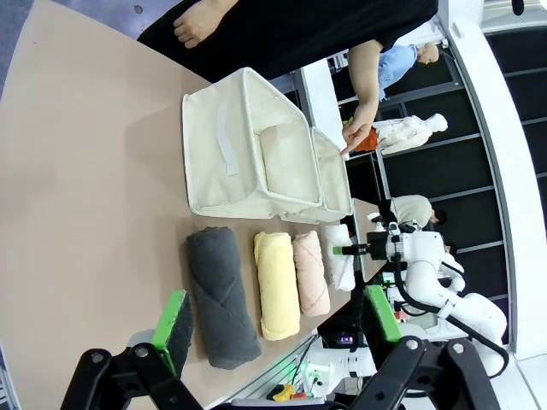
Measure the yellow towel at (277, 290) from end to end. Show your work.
True span ≈ 20.8 cm
Edges: (272, 233), (282, 338)
Span in pixels = √((282 - 272)² + (338 - 233)²) = 105 px
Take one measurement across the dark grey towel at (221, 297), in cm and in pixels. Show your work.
True span ≈ 7.3 cm
Edges: (196, 303), (244, 293)
Span in pixels = √((244 - 196)² + (303 - 293)²) = 49 px
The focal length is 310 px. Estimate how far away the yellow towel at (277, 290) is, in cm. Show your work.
Distance = focal length · true span / span in pixels = 310 · 20.8 / 105 = 61.4 cm
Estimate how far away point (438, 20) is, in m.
3.61
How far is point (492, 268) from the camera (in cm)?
357.5
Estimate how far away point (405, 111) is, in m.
4.34
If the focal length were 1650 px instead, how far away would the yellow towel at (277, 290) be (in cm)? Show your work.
Distance = focal length · true span / span in pixels = 1650 · 20.8 / 105 = 326.9 cm
